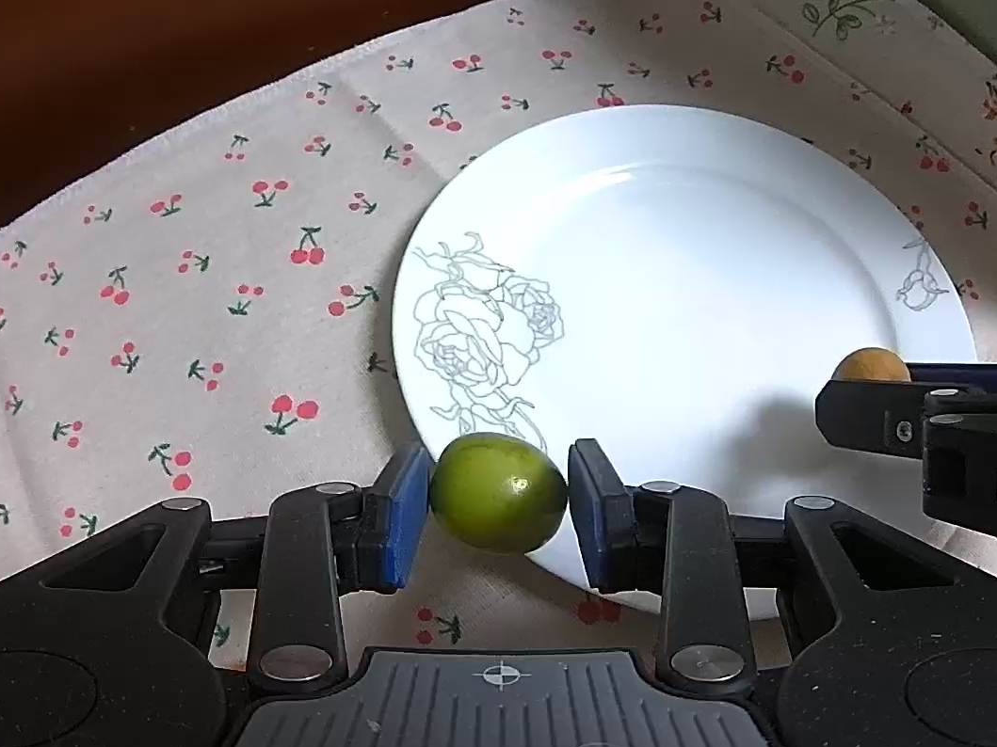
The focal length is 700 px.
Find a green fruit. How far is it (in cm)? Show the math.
Location: (499, 494)
Endpoints: (480, 547), (516, 439)
Span in the image = √((516 - 480)² + (547 - 439)²) = 114 px
Physical span ≈ 2.5 cm
Distance from the camera = focal length · physical span / span in the image = 700 · 2.5 / 114 = 15.4 cm
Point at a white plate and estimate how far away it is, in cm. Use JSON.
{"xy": [655, 281], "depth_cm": 24.7}
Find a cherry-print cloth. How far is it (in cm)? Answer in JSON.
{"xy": [180, 324], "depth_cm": 23.3}
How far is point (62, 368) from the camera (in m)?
0.218
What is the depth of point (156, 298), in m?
0.239
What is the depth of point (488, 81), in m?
0.319
